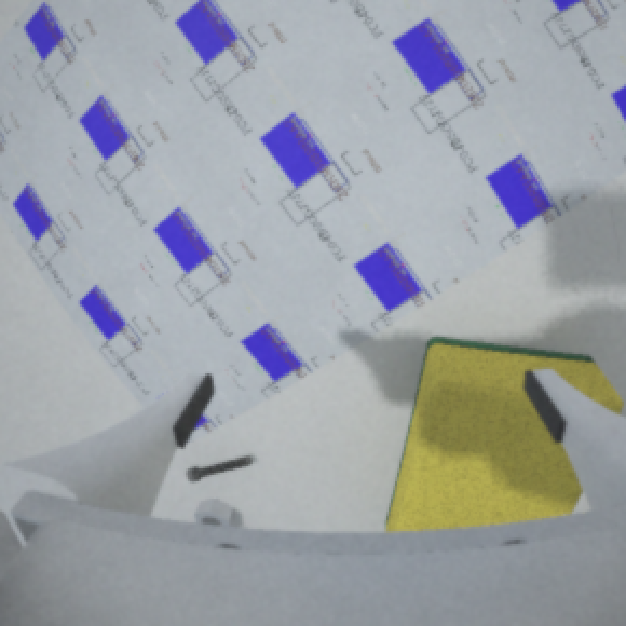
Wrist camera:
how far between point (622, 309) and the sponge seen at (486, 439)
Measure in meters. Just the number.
0.079
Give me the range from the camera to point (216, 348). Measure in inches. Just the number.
7.9
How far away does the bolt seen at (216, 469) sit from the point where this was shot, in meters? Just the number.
0.222
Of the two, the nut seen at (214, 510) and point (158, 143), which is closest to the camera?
point (158, 143)
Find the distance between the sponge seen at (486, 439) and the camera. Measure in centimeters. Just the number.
15.3
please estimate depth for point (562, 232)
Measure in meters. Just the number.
0.155
